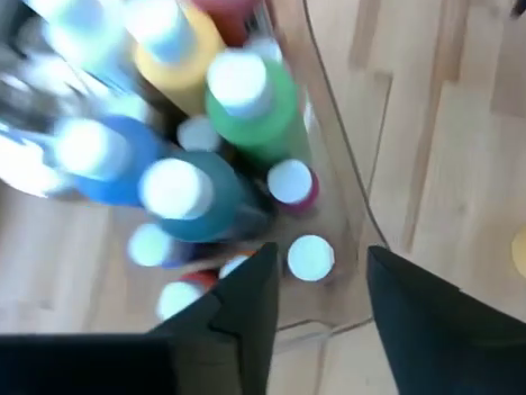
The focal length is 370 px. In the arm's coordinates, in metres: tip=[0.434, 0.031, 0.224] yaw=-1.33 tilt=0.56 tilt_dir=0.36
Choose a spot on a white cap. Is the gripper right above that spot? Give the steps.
White cap: pixel (311, 254)
Where the gripper would land: (323, 266)
Gap right in the image ≈ -0.006 m
Gap up in the image ≈ 0.008 m
Image right, in the arm's axes = (cos(yaw), sin(yaw)) = (cos(-1.33), sin(-1.33)) = (0.238, -0.971)
Image up, in the arm's axes = (-sin(yaw), cos(yaw)) = (0.971, 0.238)
Move = gap right · image right + gap up · image up = -0.006 · (0.238, -0.971) + 0.008 · (0.971, 0.238) = (0.006, 0.008) m
Target = tip + move = (0.434, 0.031) + (0.006, 0.008) = (0.440, 0.039) m
Distance to move = √(0.006² + 0.008²) = 0.010 m
Lined up (within 0.02 m)? 0.010 < 0.02, so yes
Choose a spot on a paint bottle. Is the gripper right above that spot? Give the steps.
Paint bottle: pixel (254, 114)
Where the gripper would land: (323, 266)
Gap right in the image ≈ -0.033 m
Gap up in the image ≈ 0.075 m
Image right, in the arm's axes = (cos(yaw), sin(yaw)) = (cos(-1.33), sin(-1.33)) = (0.238, -0.971)
Image up, in the arm's axes = (-sin(yaw), cos(yaw)) = (0.971, 0.238)
Move = gap right · image right + gap up · image up = -0.033 · (0.238, -0.971) + 0.075 · (0.971, 0.238) = (0.065, 0.050) m
Target = tip + move = (0.434, 0.031) + (0.065, 0.050) = (0.499, 0.081) m
Distance to move = √(0.065² + 0.050²) = 0.082 m
Lined up (within 0.02 m)? 0.082 ≥ 0.02, so no
